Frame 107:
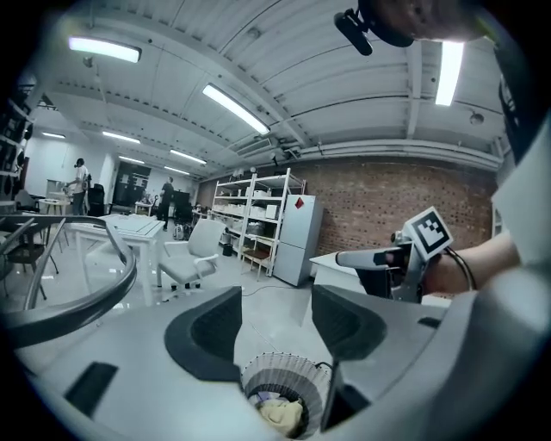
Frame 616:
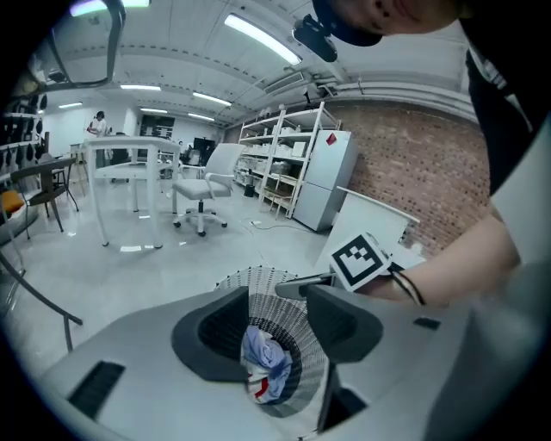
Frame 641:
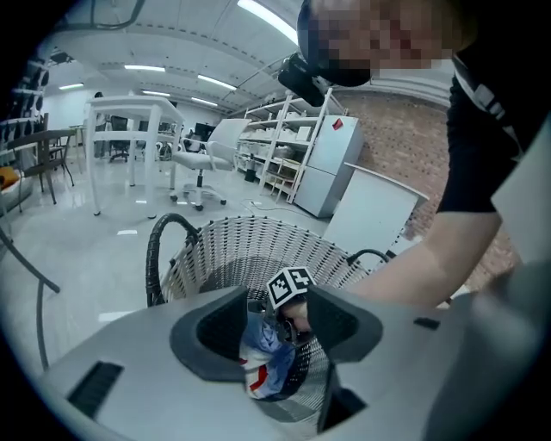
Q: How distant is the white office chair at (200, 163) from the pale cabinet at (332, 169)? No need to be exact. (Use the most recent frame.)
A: Around 1.6 m
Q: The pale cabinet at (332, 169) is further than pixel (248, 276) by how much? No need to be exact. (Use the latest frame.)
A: Around 1.2 m
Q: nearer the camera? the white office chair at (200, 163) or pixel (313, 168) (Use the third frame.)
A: The white office chair at (200, 163)
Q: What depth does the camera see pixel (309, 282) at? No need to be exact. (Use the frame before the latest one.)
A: Around 0.2 m
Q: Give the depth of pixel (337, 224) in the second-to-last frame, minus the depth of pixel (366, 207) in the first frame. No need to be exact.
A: -1.0 m
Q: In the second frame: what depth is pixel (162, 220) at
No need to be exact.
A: Around 1.1 m
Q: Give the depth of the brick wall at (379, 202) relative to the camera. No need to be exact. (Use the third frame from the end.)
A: Around 1.8 m
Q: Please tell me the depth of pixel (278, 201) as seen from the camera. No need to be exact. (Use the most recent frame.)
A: Around 1.9 m
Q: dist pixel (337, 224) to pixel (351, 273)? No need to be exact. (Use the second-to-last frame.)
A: Around 0.9 m
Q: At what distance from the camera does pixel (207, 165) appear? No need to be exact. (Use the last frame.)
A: Around 0.9 m
